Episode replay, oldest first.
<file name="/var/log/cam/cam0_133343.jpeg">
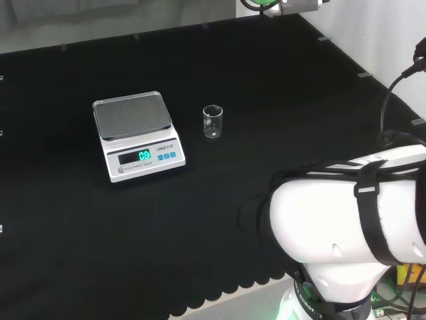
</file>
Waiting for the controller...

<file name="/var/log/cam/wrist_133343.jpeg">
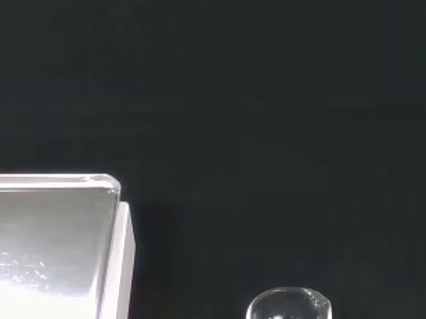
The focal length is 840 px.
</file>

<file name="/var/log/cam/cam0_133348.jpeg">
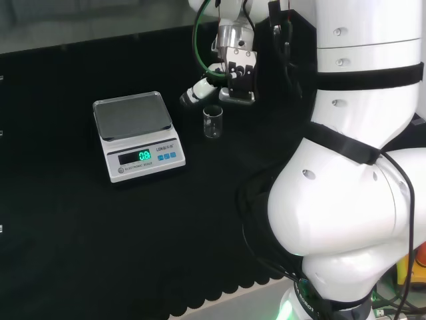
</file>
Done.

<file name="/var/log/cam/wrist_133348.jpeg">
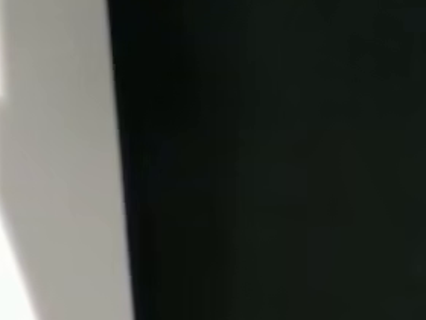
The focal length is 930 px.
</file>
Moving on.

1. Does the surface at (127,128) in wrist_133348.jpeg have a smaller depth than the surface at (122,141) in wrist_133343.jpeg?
yes
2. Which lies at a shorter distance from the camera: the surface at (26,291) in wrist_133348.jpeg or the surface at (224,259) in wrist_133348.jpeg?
the surface at (26,291) in wrist_133348.jpeg
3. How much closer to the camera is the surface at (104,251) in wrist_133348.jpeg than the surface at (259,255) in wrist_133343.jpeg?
448 mm
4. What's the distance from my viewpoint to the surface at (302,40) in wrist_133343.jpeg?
~889 mm
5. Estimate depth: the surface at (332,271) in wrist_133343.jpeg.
~650 mm
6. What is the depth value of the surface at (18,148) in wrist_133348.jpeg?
~197 mm
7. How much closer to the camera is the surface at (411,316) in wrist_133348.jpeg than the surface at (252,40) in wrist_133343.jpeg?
690 mm
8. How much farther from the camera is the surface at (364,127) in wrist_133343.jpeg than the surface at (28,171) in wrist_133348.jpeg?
582 mm
